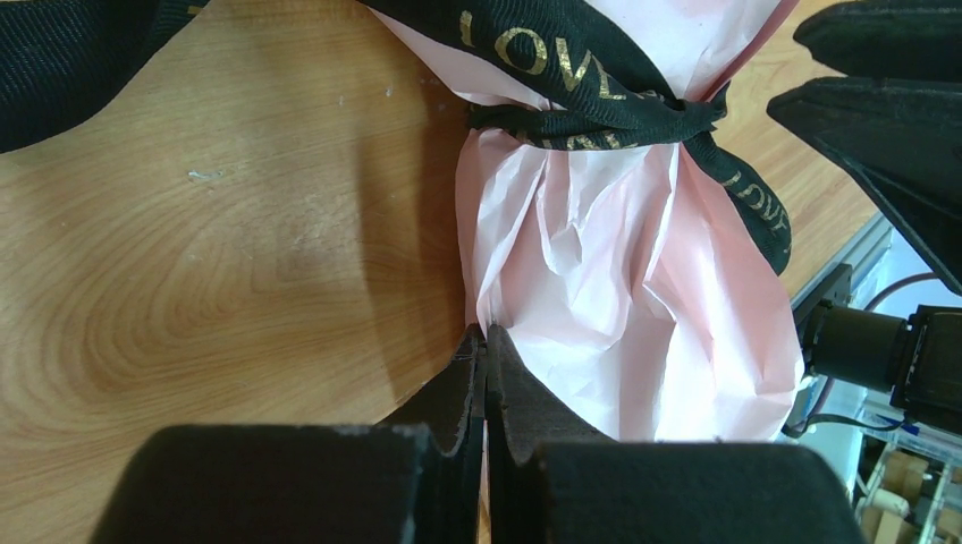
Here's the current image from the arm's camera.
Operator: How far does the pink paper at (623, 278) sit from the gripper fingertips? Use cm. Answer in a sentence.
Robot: The gap between the jaw tips and the pink paper at (623, 278) is about 4.4 cm.
